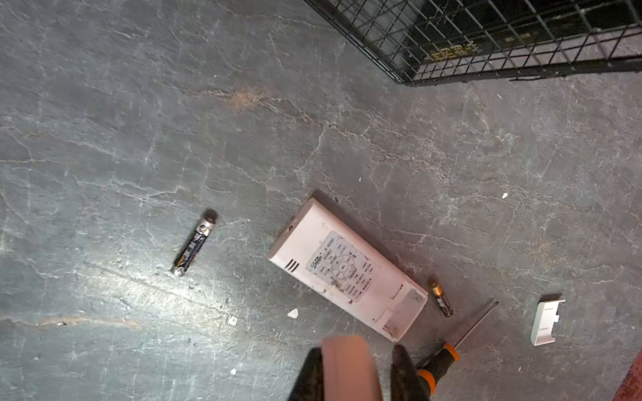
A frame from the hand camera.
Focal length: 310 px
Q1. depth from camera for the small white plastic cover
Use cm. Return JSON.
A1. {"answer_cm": 38.0}

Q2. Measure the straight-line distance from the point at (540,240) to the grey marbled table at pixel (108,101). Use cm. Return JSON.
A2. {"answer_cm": 42.6}

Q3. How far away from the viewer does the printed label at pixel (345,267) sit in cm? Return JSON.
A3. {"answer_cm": 26.1}

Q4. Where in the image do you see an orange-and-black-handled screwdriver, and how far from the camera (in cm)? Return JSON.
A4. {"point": [439, 362], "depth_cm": 32.5}

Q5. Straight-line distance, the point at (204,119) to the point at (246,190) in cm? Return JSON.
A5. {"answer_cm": 5.4}

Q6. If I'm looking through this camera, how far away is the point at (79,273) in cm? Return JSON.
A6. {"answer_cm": 22.8}

